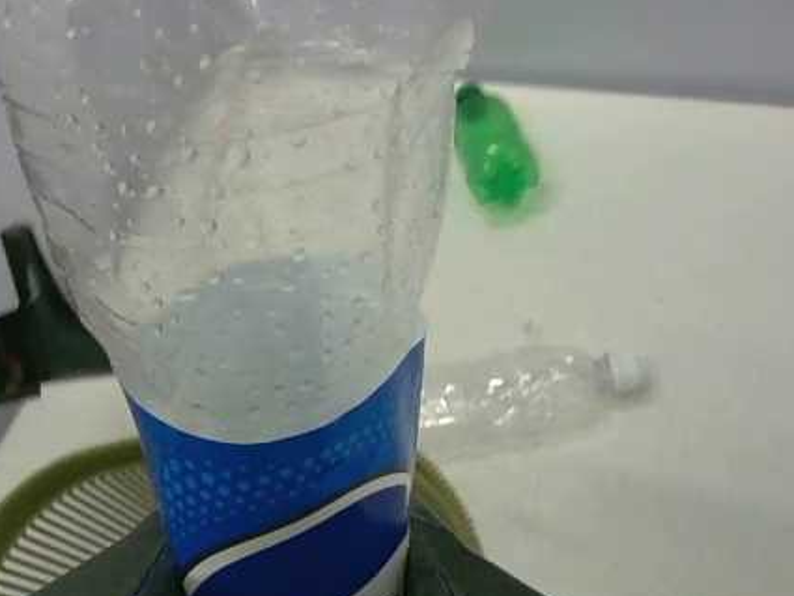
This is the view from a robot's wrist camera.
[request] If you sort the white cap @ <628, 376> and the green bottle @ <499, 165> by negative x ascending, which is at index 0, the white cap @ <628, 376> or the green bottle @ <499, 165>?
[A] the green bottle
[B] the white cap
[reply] B
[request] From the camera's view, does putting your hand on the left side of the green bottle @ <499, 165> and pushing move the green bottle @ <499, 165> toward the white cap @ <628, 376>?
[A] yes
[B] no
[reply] A
